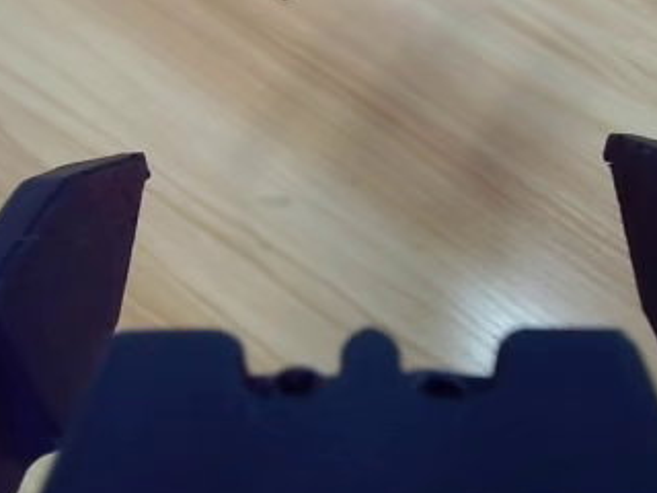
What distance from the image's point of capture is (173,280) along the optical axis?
276 mm

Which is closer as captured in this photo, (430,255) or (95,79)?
(430,255)

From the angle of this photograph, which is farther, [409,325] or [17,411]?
[409,325]

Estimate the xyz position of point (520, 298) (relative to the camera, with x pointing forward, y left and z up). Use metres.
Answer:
(0.250, -0.079, -0.022)

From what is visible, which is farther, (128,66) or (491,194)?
(128,66)

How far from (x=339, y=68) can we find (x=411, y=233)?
7.9cm

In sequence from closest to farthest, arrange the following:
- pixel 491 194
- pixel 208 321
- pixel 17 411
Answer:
1. pixel 17 411
2. pixel 491 194
3. pixel 208 321

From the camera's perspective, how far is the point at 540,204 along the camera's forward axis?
248mm

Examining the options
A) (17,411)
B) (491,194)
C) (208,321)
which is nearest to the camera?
(17,411)

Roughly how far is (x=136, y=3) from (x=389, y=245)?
0.531ft

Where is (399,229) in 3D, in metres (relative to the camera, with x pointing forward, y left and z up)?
(0.259, -0.030, 0.008)

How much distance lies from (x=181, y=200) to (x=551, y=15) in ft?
0.591

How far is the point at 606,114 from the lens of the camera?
24.3 centimetres

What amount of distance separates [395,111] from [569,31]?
81 mm

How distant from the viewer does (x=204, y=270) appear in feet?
0.897

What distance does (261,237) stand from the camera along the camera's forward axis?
26.9cm

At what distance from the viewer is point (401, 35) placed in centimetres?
25.8

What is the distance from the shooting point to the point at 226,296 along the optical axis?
10.69 inches

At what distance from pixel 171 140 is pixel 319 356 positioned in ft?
0.380

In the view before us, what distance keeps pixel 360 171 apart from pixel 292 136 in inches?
1.34

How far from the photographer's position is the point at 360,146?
261 mm

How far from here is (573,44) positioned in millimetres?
245

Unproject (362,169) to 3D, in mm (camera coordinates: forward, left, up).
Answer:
(261, -15, 33)
